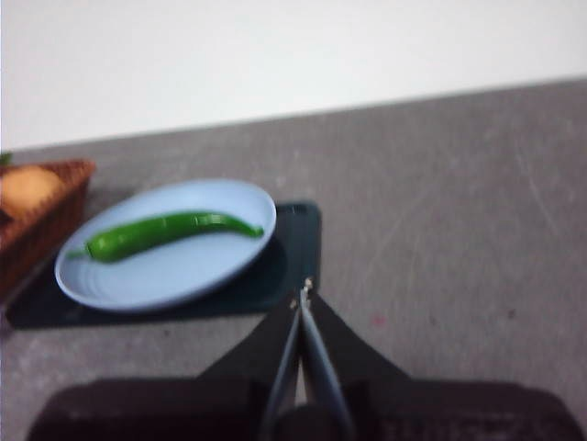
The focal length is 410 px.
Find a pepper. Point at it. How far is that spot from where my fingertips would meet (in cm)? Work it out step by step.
Where the fingertips would meet: pixel (304, 318), depth ≈ 12.3 cm
Pepper: pixel (166, 232), depth ≈ 40.0 cm
Forward = object depth − fingertip depth = 40.0 − 12.3 = 27.7 cm
Right of the fingertips ≈ -13.1 cm
Down from the fingertips ≈ -1.6 cm
Straight-line distance = √(forward² + right² + down²) = √(27.7² + (-13.1)² + (-1.6)²) = 30.7 cm
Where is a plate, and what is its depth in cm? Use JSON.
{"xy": [184, 270], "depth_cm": 37.4}
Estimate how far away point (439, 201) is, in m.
0.417
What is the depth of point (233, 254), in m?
0.379
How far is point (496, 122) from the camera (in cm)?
56.5
